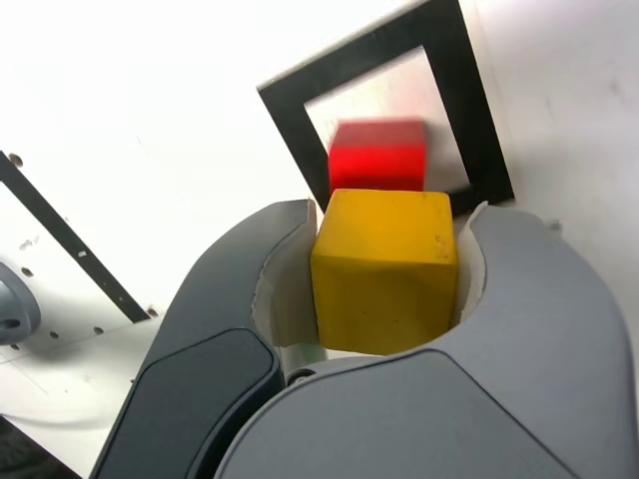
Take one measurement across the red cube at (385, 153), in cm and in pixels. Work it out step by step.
Real span ≈ 4.0 cm
Edges: (327, 154), (426, 153)
Span in the image = √((426 - 327)² + (154 - 153)²) = 99 px
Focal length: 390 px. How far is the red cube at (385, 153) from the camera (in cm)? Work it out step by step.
Distance = focal length · real span / span in the image = 390 · 4.0 / 99 = 15.8 cm
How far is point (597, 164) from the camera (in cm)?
18.3
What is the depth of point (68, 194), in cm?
25.2
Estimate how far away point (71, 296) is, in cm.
30.8
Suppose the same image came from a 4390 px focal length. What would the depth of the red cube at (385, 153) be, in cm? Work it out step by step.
Distance = focal length · real span / span in the image = 4390 · 4.0 / 99 = 177.4 cm
